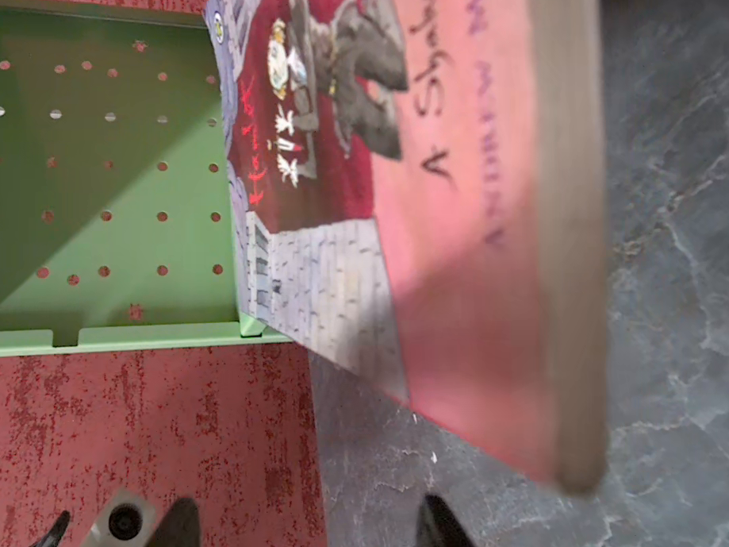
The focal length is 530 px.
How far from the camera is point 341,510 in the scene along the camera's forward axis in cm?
51.2

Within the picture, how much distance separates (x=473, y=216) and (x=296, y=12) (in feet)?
0.29

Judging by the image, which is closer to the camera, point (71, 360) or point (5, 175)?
point (5, 175)

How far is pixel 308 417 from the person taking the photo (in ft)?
2.10

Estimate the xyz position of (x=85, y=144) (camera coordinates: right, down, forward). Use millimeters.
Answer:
(-161, -70, 285)

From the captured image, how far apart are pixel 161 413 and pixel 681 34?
1.831 feet

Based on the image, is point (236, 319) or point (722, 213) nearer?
point (722, 213)

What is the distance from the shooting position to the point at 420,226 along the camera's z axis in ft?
0.26

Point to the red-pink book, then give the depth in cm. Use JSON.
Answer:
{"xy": [453, 132], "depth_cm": 7.0}

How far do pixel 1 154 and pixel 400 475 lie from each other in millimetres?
320

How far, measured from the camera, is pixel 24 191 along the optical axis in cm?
26.5

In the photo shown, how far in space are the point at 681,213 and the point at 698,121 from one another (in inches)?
1.12

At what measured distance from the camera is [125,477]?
547mm

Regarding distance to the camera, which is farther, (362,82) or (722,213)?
(722,213)

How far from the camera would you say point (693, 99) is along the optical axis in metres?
0.18

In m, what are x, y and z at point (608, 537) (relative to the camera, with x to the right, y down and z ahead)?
(0.092, 0.094, 0.229)

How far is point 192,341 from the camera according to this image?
267 millimetres

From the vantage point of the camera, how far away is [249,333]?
0.27 metres
